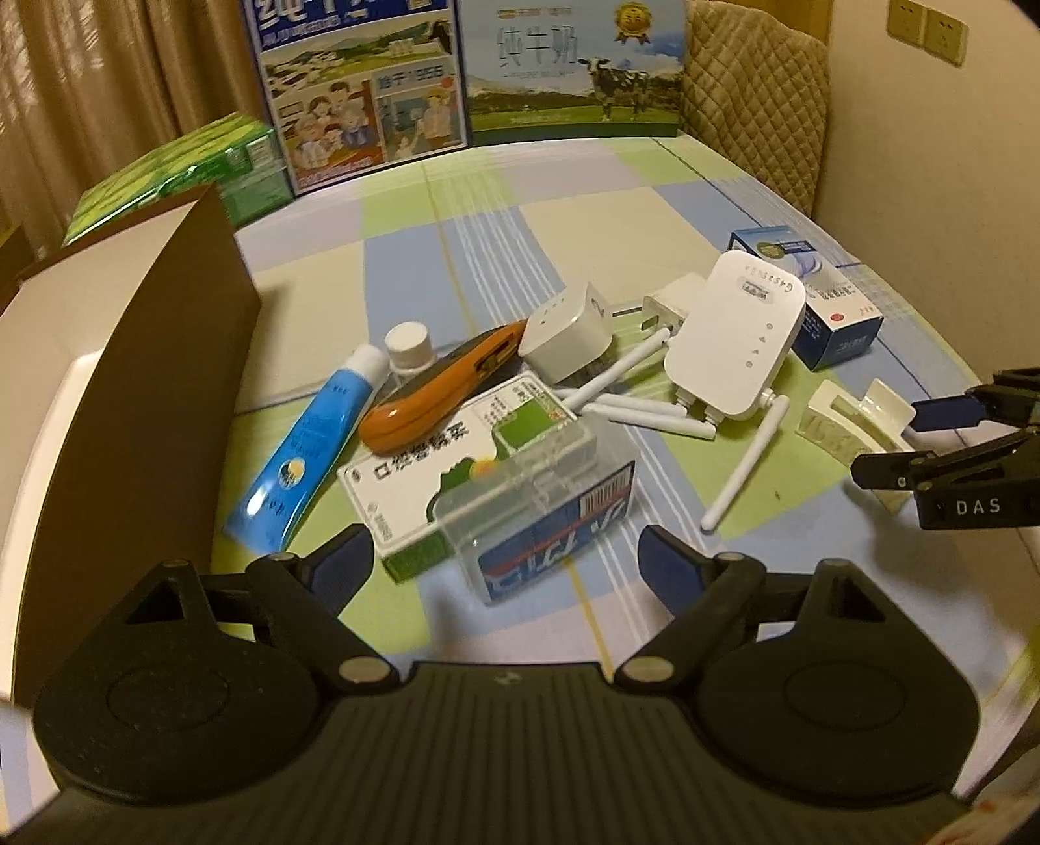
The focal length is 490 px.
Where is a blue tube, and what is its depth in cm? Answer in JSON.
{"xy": [265, 517], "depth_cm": 23.5}
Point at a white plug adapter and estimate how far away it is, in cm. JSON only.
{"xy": [569, 333], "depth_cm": 25.2}
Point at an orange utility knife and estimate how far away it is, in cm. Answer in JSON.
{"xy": [420, 403], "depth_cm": 22.2}
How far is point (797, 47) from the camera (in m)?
0.54
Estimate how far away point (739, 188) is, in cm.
45.2
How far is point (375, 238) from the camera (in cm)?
41.1
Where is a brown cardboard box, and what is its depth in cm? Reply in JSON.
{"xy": [124, 338], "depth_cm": 17.1}
